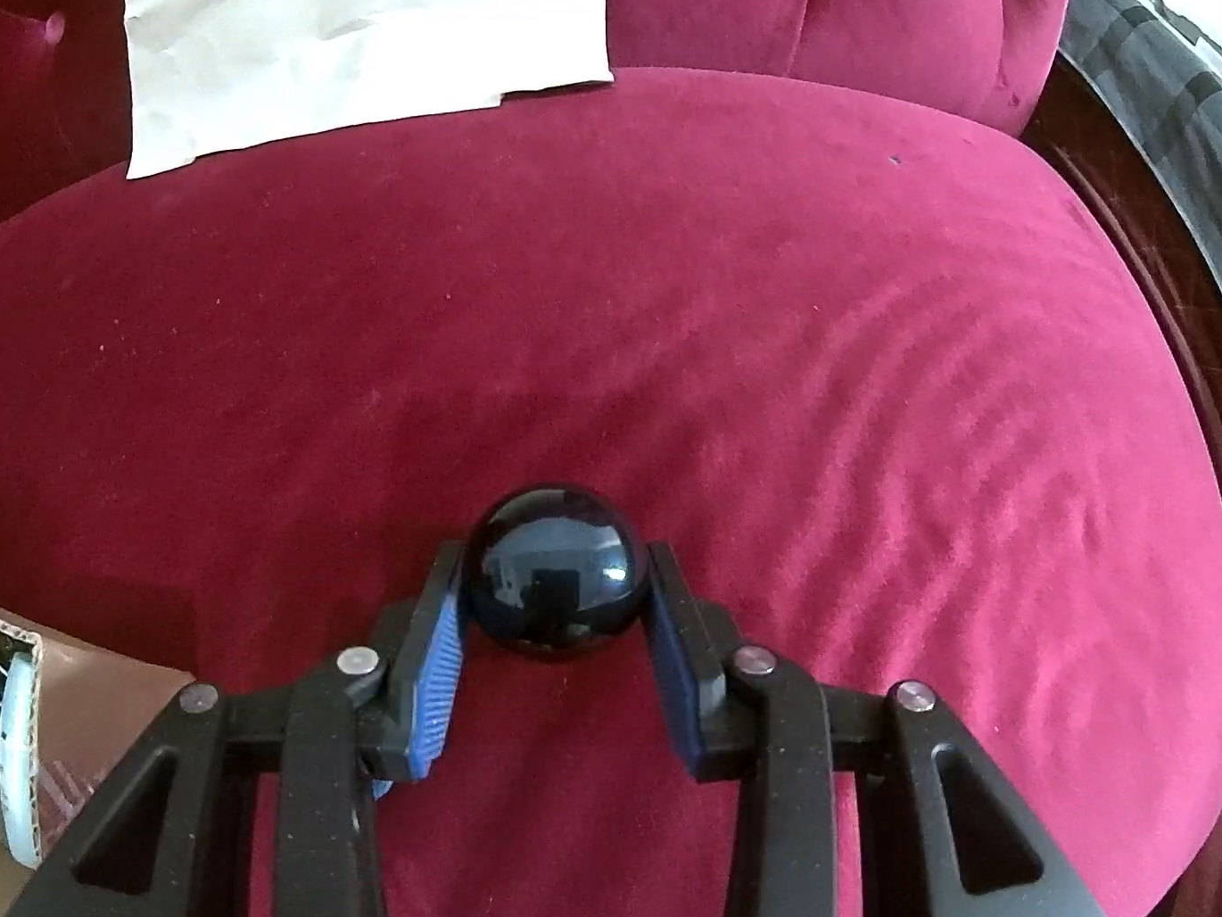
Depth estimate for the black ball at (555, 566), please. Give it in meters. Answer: 0.099 m
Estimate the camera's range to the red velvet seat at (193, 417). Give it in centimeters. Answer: 17.2 cm
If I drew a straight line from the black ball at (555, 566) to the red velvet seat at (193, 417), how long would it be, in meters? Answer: 0.156 m
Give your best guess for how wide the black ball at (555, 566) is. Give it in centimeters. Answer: 3.6 cm
